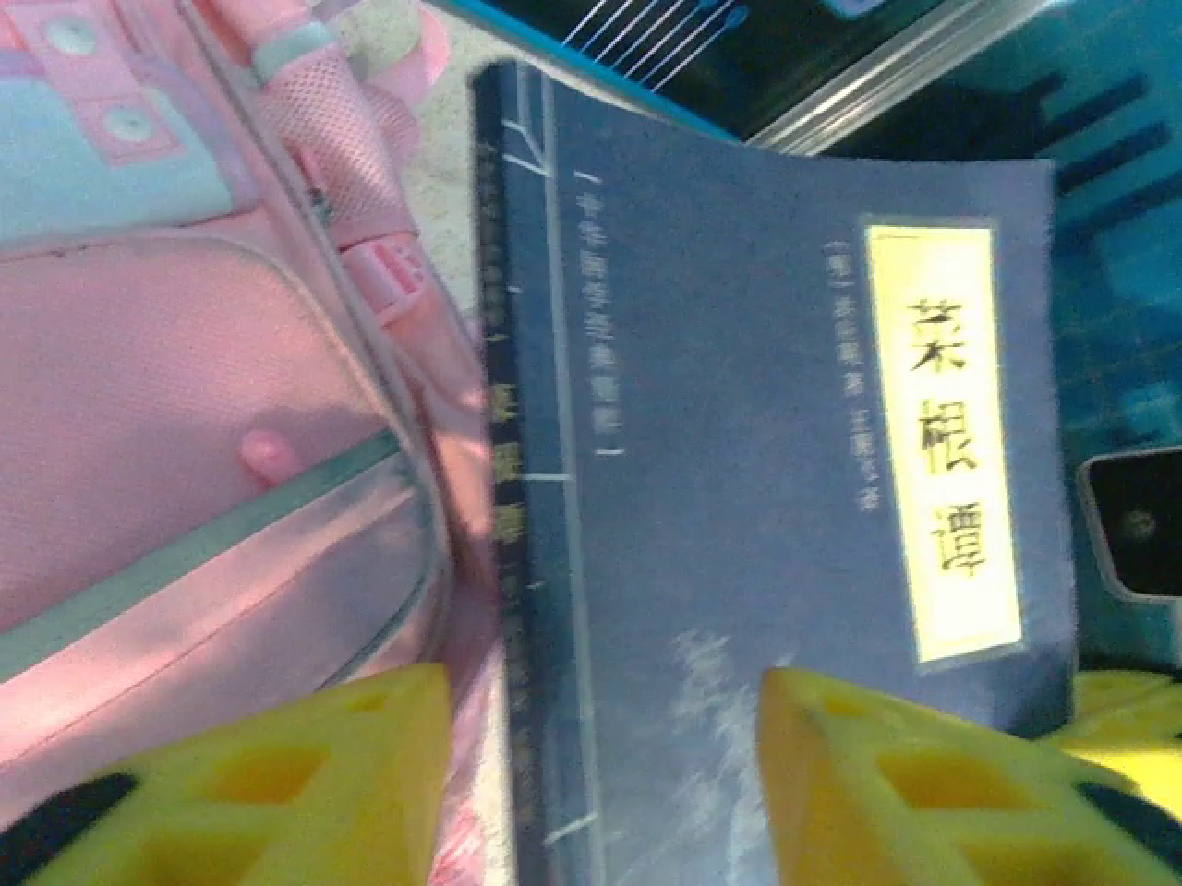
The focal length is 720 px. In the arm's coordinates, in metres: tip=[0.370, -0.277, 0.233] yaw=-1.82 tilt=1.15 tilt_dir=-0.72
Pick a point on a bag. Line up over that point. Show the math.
Bag: pixel (202, 407)
Spot straight below the gripper: (525, 715)
Gap right in the picture ≈ -0.024 m
Gap up in the picture ≈ 0.093 m
Picture right, in the arm's axes = (cos(yaw), sin(yaw)) = (cos(-1.82), sin(-1.82)) = (-0.247, -0.969)
Picture up, in the arm's axes = (-sin(yaw), cos(yaw)) = (0.969, -0.247)
Move = gap right × picture right + gap up × picture up = -0.024 × (-0.247, -0.969) + 0.093 × (0.969, -0.247) = (0.096, 0.000) m
Goal = tip + move = (0.370, -0.277) + (0.096, 0.000) = (0.466, -0.277) m
Length of the move = √(0.096² + 0.000²) = 0.096 m
Lined up before moving (within 0.02 m)? 0.096 ≥ 0.02, so no
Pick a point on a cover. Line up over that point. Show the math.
Cover: pixel (776, 462)
Spot straight below the gripper: (525, 715)
Gap right in the picture ≈ 0.038 m
Gap up in the picture ≈ 0.045 m
Picture right, in the arm's axes = (cos(yaw), sin(yaw)) = (cos(-1.82), sin(-1.82)) = (-0.247, -0.969)
Picture up, in the arm's axes = (-sin(yaw), cos(yaw)) = (0.969, -0.247)
Move = gap right × picture right + gap up × picture up = 0.038 × (-0.247, -0.969) + 0.045 × (0.969, -0.247) = (0.034, -0.048) m
Goal = tip + move = (0.370, -0.277) + (0.034, -0.048) = (0.404, -0.325) m
Length of the move = √(0.034² + (-0.048)²) = 0.059 m
Lined up before moving (within 0.02 m)? 0.059 ≥ 0.02, so no
